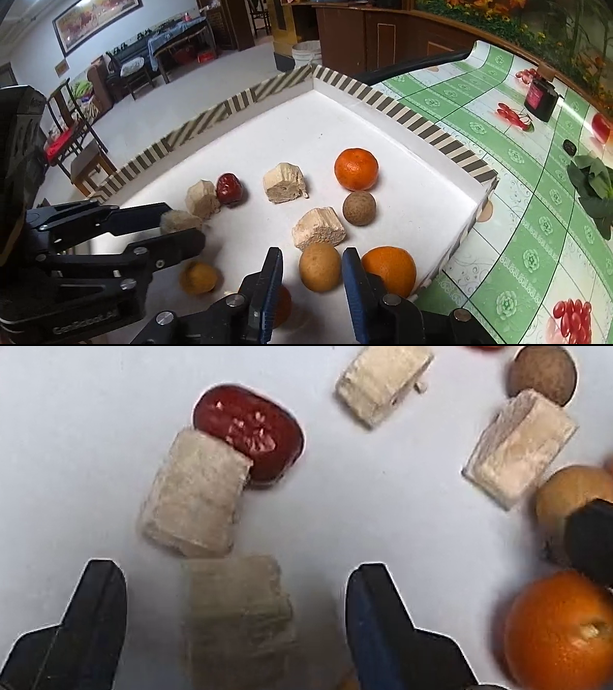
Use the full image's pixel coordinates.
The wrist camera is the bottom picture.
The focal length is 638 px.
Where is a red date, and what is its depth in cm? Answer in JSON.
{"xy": [249, 433], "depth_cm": 14.8}
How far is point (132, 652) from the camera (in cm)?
13.1
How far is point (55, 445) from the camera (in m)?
0.154
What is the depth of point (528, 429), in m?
0.155
